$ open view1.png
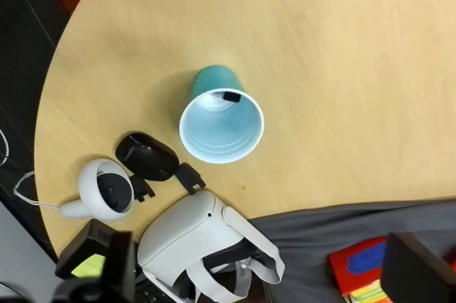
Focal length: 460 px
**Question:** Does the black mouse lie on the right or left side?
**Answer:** left

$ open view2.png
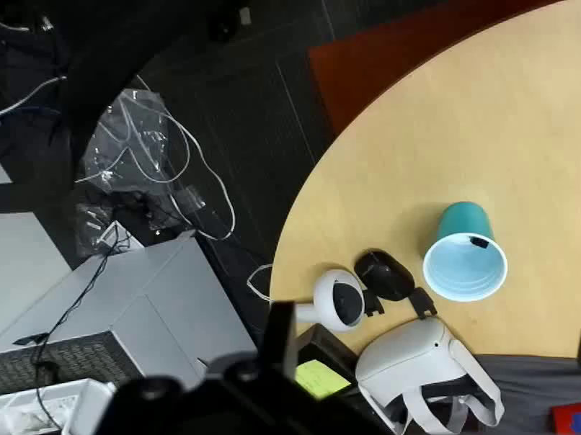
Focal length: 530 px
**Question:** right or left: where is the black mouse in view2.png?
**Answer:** right

